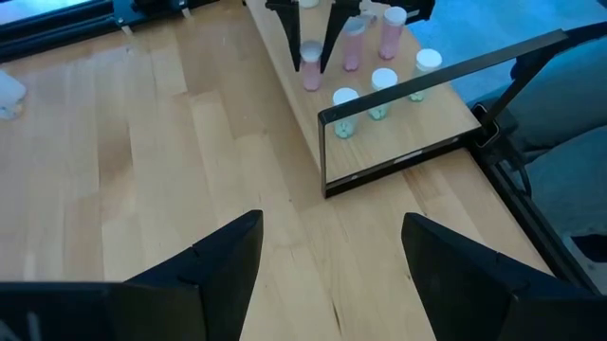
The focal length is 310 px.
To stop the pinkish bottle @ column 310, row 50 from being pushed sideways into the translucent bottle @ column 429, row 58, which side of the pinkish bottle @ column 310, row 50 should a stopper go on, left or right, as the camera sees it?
right
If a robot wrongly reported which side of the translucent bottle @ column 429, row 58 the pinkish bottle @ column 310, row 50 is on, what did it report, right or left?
right
